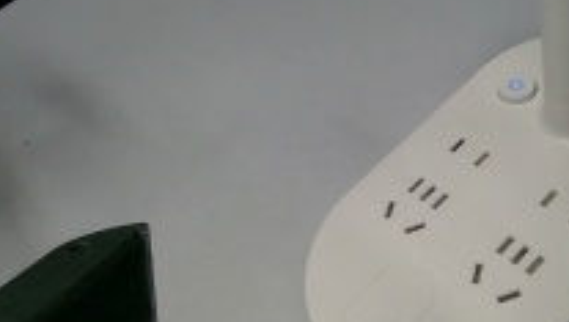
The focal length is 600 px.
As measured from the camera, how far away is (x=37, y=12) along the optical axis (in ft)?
1.686

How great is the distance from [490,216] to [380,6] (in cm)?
18.5

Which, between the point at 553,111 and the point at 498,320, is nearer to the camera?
the point at 498,320

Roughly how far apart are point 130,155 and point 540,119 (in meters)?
0.230

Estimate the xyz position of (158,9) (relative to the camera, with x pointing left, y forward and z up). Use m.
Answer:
(0.086, 0.446, 0.106)

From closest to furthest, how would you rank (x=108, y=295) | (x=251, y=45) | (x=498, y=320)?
(x=108, y=295), (x=498, y=320), (x=251, y=45)

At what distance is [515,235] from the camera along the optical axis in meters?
0.197

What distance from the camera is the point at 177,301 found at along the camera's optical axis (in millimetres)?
280

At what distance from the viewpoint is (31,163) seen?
0.390m

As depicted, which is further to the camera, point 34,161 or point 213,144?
point 34,161

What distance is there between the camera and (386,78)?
0.314 meters

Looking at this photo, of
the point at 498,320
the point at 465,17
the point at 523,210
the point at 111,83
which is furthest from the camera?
the point at 111,83

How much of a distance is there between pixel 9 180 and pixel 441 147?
0.900 feet

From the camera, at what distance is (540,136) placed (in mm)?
218

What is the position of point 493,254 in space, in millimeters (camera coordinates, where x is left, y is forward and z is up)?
(-72, 196, -32)

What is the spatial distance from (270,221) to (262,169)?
0.034m

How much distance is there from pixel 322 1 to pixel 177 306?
8.10 inches

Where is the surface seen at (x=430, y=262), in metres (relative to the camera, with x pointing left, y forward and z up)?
(-0.052, 0.204, -0.036)

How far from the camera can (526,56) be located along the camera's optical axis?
0.804ft

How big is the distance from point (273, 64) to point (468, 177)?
170mm

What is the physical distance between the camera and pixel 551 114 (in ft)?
0.690

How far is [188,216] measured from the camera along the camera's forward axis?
0.310 metres

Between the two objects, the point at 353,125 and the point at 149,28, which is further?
the point at 149,28
